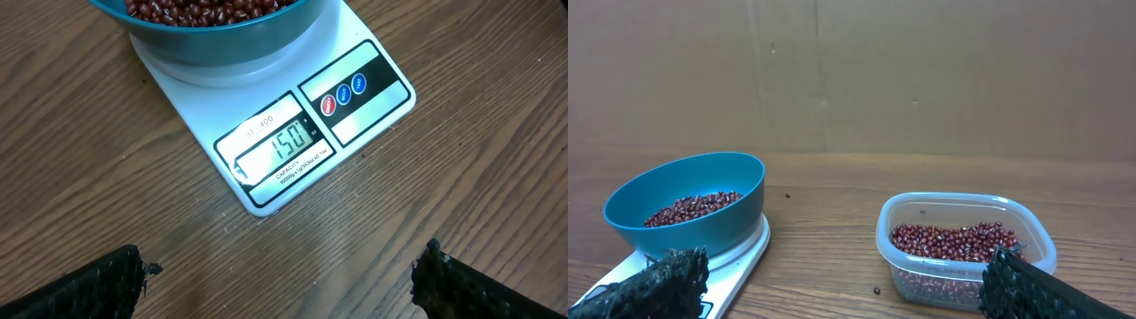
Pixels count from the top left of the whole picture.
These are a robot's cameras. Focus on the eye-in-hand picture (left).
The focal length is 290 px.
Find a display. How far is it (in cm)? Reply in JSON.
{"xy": [290, 141], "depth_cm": 20.3}
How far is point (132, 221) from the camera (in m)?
0.206
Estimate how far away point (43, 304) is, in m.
0.060
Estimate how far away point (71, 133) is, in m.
0.219
